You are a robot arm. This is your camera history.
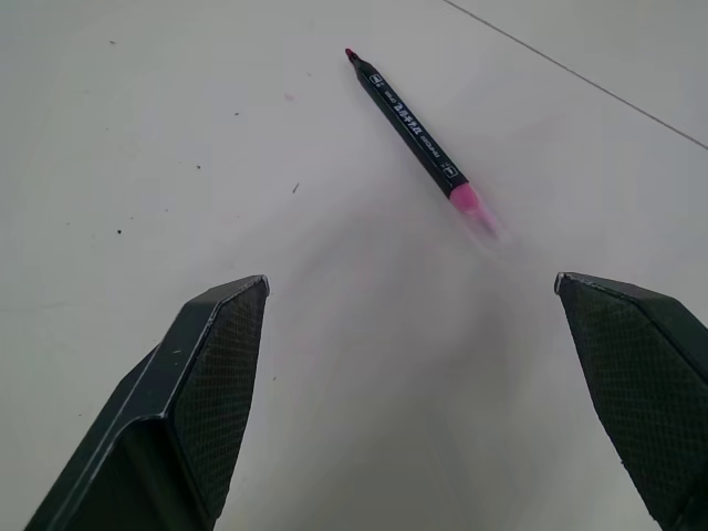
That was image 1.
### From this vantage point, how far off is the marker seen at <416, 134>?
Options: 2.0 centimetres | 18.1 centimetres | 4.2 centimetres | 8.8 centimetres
18.1 centimetres

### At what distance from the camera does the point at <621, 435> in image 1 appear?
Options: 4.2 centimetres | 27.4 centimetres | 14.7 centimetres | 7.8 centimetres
7.8 centimetres

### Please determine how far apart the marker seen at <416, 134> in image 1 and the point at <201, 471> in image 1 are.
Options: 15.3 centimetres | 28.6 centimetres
15.3 centimetres

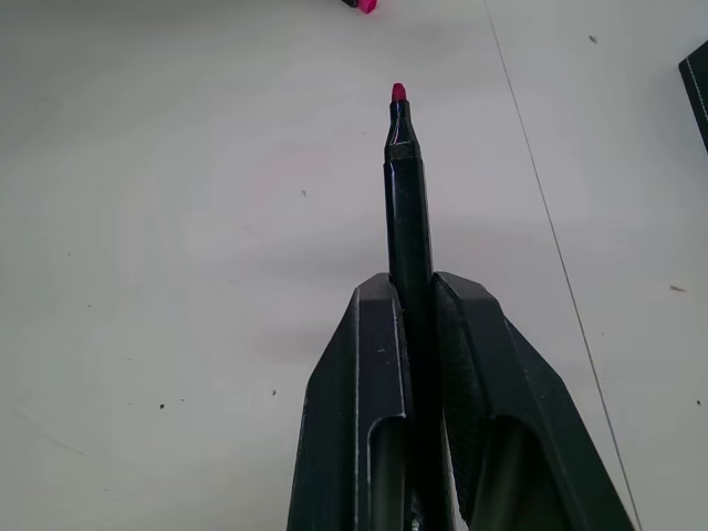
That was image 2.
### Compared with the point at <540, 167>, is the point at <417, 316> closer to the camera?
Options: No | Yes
Yes

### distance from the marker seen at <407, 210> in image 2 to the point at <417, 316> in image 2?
2.4 centimetres

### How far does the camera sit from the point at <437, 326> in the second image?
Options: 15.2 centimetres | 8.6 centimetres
8.6 centimetres

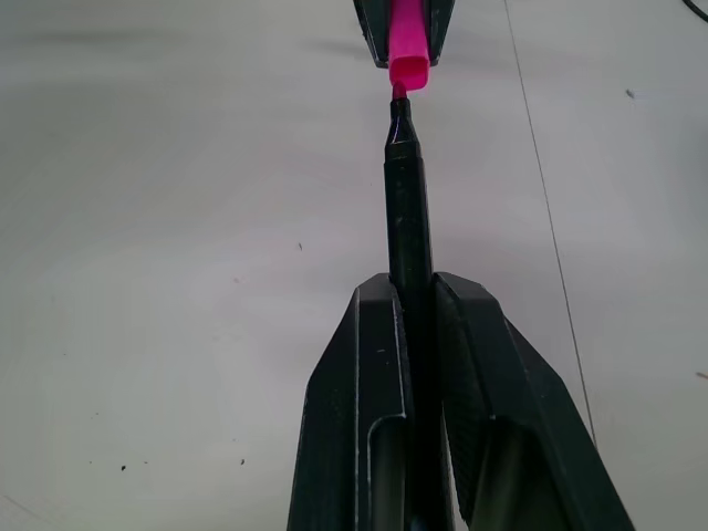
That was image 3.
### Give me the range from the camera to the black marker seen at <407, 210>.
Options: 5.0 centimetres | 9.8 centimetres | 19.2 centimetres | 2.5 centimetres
9.8 centimetres

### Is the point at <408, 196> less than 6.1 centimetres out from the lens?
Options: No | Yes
No

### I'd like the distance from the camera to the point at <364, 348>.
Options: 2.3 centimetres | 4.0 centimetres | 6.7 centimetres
6.7 centimetres

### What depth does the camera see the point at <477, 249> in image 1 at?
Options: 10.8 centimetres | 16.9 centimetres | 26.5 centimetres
16.9 centimetres

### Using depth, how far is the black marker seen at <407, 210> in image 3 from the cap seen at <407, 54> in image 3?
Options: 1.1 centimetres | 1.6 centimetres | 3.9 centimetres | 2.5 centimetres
3.9 centimetres

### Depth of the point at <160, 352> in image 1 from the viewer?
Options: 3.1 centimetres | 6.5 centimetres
6.5 centimetres

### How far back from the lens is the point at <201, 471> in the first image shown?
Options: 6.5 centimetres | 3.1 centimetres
6.5 centimetres

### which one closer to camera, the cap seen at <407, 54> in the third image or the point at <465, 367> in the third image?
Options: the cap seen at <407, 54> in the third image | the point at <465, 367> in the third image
the point at <465, 367> in the third image

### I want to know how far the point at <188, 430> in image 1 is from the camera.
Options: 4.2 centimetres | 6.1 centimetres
6.1 centimetres

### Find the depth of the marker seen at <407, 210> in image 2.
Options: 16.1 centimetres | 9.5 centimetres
9.5 centimetres

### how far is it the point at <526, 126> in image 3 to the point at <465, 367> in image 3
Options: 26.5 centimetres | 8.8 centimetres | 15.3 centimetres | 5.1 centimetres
26.5 centimetres

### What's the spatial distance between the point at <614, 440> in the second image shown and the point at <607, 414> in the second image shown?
1.3 centimetres

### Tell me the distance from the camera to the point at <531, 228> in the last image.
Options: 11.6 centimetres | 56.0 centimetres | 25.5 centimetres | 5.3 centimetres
25.5 centimetres

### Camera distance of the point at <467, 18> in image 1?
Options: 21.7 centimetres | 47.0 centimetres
21.7 centimetres

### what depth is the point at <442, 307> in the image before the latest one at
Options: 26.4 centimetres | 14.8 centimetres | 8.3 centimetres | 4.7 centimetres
8.3 centimetres

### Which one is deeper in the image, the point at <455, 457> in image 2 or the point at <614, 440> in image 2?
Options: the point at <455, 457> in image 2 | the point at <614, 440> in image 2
the point at <614, 440> in image 2

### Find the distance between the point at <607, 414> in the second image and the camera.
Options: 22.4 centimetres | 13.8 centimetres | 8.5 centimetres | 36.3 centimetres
22.4 centimetres

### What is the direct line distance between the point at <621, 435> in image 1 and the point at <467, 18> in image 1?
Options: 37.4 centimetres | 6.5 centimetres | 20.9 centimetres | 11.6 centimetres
20.9 centimetres

